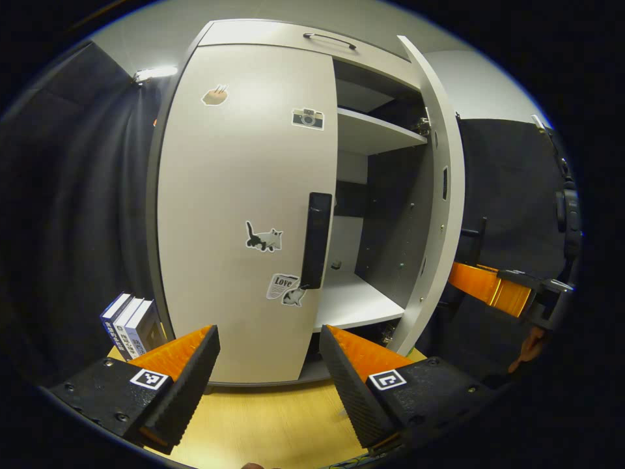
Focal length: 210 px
Q1. ok so pixel [324, 99] and pixel [109, 183], which one is further away from the camera in this shot
A1. Pixel [109, 183].

Q2. Need depth of pixel [186, 127] from the camera. Give it in inches.
A2. 8.0 inches.

Q3. Okay, how far behind pixel [247, 276] does pixel [109, 272] sit? Give it in inches.
A3. 8.7 inches.

Q4. Checking: how far is pixel [358, 317] from my camera right now? Give it in inches.
A4. 16.4 inches.

Q5. Are the camera and pixel [296, 233] separated by more than 16 inches?
A5. No.

